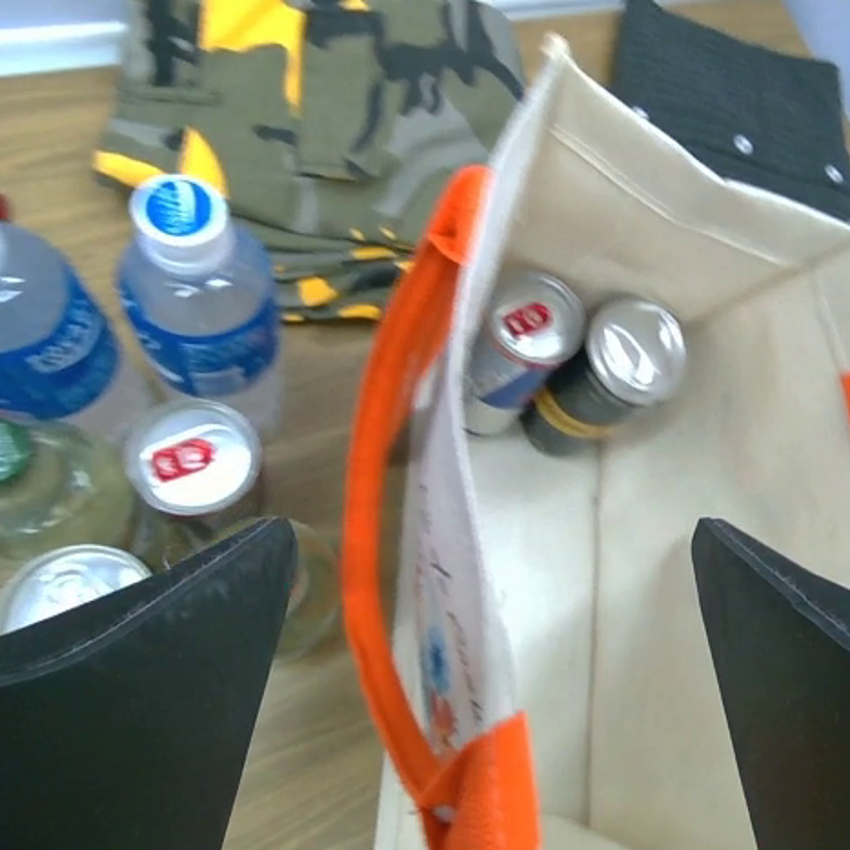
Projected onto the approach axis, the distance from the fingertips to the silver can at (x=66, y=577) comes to 5 centimetres.
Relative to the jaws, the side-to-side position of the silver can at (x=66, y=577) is 16 centimetres to the left.
